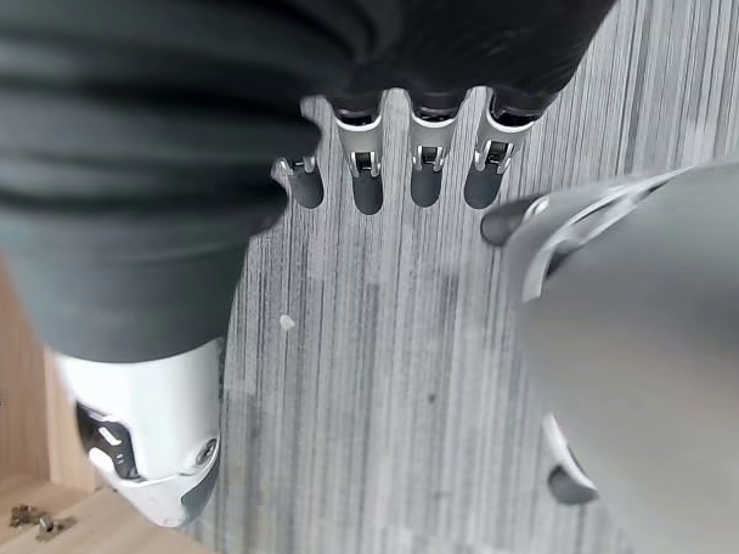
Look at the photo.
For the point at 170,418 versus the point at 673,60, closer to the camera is the point at 170,418.
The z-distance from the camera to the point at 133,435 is 6.6 cm.
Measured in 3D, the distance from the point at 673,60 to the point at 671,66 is 0.8 cm.
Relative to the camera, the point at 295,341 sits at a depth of 66.0 cm.
